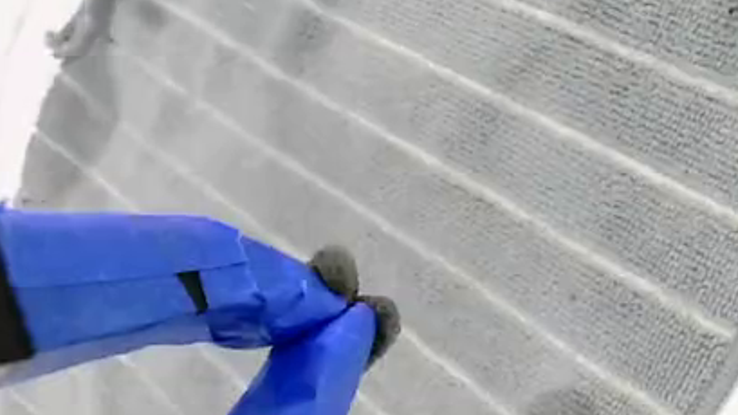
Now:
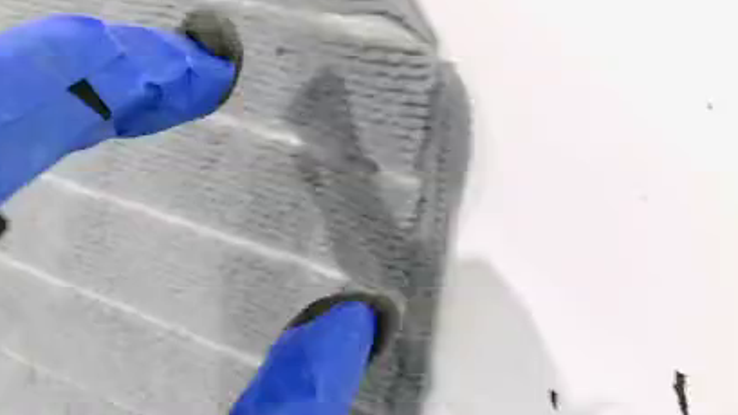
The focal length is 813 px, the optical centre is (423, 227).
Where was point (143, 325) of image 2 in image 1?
[506, 213]
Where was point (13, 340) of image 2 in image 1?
[365, 202]
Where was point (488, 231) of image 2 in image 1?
out of view
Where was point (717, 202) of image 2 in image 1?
out of view
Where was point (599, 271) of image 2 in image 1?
out of view
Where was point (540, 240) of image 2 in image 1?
out of view
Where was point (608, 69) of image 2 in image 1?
out of view
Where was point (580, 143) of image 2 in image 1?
out of view
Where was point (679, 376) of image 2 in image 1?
out of view
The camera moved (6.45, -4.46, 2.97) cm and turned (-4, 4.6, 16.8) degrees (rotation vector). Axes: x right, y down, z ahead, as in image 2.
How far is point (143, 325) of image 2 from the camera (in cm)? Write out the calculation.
Match in image 1: (506, 213)
Lens distortion: small
Without the rotation = (506, 213) rotated by (4, -4.6, -16.8) degrees = (426, 143)
Parallax in x = 426 − 143 = 283 px
Pixels from centre = 426 − 423 = 3 px
Depth = (focal length × move right − pixels from centre × move ahead) ÷ parallax = (813 × 6.45 − 3 × 2.97) ÷ 283 = (5243.85 − 8.91) ÷ 283 = 5234.94 ÷ 283 = 18.5 cm
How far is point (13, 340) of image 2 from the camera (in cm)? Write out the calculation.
Match in image 1: (365, 202)
Lens distortion: small
Without the rotation = (365, 202) rotated by (4, -4.6, -16.8) degrees = (286, 173)
Parallax in x = 286 − 13 = 273 px
Pixels from centre = 286 − 423 = -137 px
Depth = (focal length × move right − pixels from centre × move ahead) ÷ parallax = (813 × 6.45 − (-137) × 2.97) ÷ 273 = (5243.85 − (-406.89)) ÷ 273 = 5650.74 ÷ 273 = 20.7 cm
